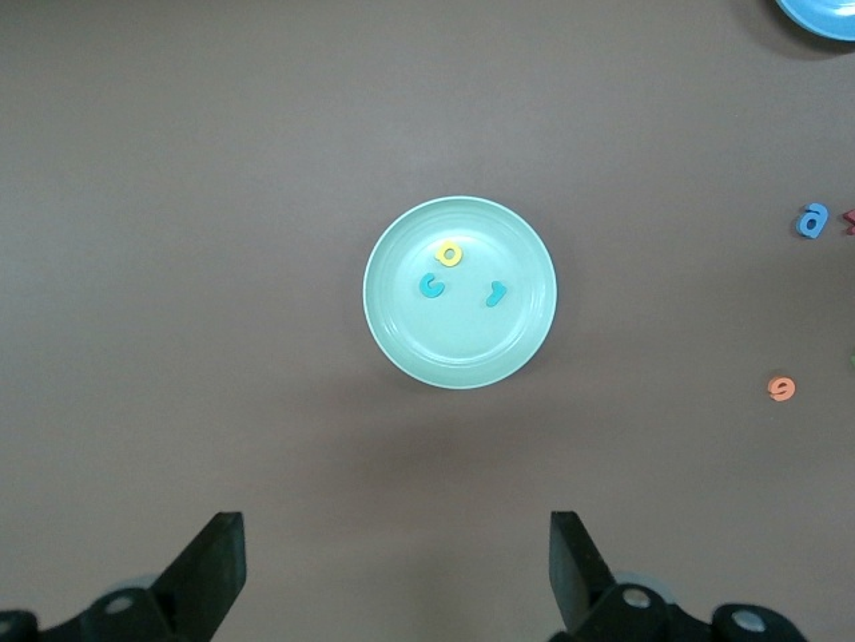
The fingertips would come level with the green plate @ (x=454, y=341) after a forward move of 0.39 m.
To face the green plate @ (x=454, y=341) head-on, the hand should translate 0.03 m to the right and 0.01 m up.
